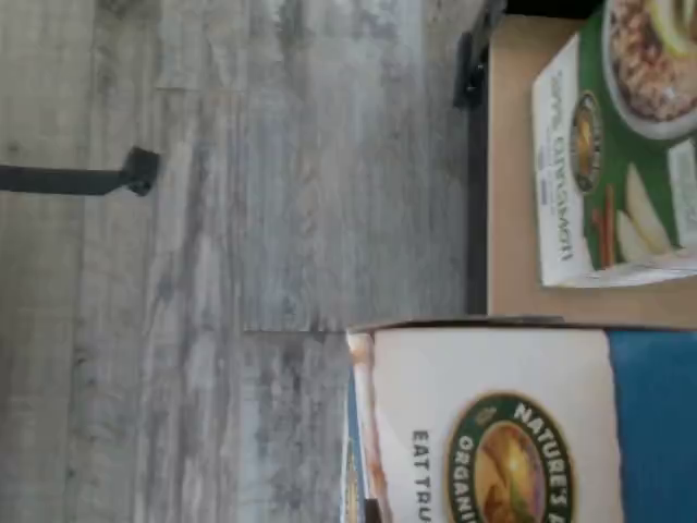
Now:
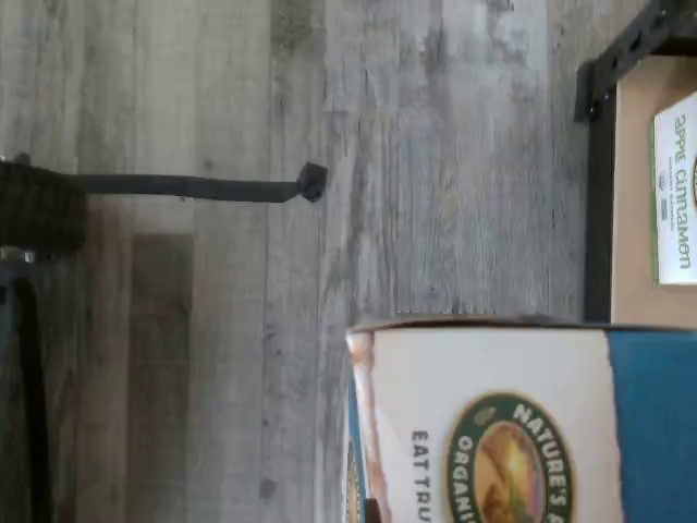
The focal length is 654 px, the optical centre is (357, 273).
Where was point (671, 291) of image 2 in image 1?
[553, 294]
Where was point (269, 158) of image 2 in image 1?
[88, 142]
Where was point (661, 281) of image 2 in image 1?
[544, 282]
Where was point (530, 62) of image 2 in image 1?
[403, 38]
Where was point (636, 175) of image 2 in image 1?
[514, 156]
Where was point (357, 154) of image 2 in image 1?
[198, 138]
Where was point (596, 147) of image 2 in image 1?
[474, 131]
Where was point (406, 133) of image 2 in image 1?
[258, 115]
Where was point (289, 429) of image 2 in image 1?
[100, 481]
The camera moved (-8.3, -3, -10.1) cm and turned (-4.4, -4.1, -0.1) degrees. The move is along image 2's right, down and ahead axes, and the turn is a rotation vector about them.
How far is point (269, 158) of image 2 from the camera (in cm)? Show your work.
Same point in image 1: (88, 142)
Lens distortion: small
With the camera's turn undone = (88, 142) rotated by (4.4, 4.1, 0.1) degrees = (137, 93)
Parallax in x = 137 - 269 = -132 px
Pixels from centre = 137 - 357 = -220 px
Depth = (focal length * move right - pixels from centre * move ahead) / parallax = (654 * (-8.3) - (-220) * (-10.1)) / (-132) = (-5428.2 - 2222) / (-132) = -7650.2 / (-132) = 58.0 cm
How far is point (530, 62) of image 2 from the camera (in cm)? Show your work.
Same point in image 1: (403, 38)
Lens distortion: small
With the camera's turn undone = (403, 38) rotated by (4.4, 4.1, 0.1) degrees = (453, -22)
Parallax in y = -22 - 62 = -84 px
Pixels from centre = -22 - 273 = -295 px
Depth = (focal length * move down - pixels from centre * move ahead) / parallax = (654 * (-3) - (-295) * (-10.1)) / (-84) = (-1962 - 2979.5) / (-84) = -4941.5 / (-84) = 58.8 cm
